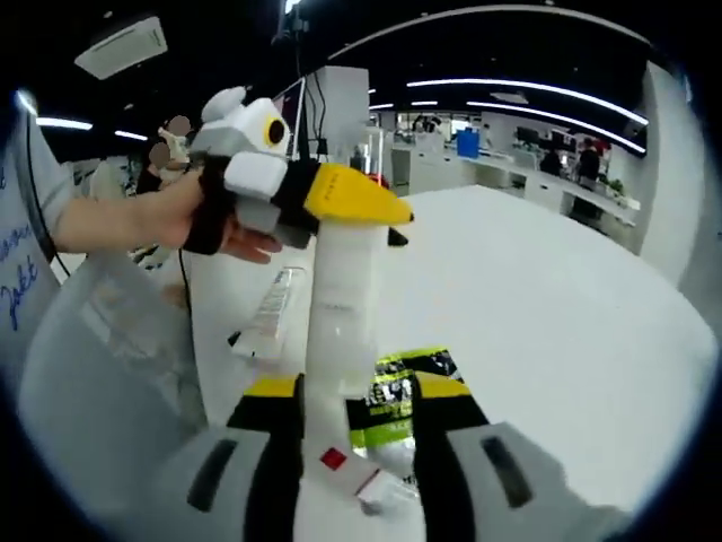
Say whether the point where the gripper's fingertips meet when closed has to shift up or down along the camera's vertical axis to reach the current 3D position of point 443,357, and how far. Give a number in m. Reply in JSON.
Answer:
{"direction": "down", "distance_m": 0.038}

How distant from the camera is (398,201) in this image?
0.352 feet

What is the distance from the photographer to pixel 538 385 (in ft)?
0.578

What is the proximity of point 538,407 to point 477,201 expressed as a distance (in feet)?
2.373

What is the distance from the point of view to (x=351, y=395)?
117 mm

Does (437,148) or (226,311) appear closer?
(226,311)

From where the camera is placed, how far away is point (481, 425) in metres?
0.061

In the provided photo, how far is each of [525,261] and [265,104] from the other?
48.8 centimetres

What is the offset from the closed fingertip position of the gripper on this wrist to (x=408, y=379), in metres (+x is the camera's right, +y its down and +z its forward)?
(0.037, 0.052, 0.080)

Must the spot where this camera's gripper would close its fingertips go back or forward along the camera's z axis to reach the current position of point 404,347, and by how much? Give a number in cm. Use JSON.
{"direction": "forward", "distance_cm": 11.9}

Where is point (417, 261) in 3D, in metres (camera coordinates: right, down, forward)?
(0.102, -0.013, 0.398)

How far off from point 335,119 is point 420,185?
2.323 meters

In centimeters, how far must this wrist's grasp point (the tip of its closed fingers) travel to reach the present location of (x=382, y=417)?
8.7

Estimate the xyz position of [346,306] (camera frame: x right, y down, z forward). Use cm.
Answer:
(-0.6, 1.9, 11.8)

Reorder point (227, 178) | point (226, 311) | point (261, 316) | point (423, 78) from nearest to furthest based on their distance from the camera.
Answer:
point (227, 178)
point (261, 316)
point (226, 311)
point (423, 78)

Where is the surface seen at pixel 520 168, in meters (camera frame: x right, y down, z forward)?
(1.888, -1.170, 2.106)

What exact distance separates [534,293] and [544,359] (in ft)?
0.462

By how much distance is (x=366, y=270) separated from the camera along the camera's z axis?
12.0cm

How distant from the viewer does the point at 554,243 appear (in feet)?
1.505

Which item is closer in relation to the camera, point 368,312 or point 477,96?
point 368,312

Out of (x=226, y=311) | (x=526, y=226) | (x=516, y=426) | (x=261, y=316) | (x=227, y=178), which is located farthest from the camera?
(x=526, y=226)

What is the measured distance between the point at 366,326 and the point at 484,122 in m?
5.925

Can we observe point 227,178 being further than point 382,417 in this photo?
No

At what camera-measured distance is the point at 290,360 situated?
234mm

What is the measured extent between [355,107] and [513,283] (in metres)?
4.722

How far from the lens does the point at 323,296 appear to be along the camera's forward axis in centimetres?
11.9

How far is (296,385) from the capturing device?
0.088 meters
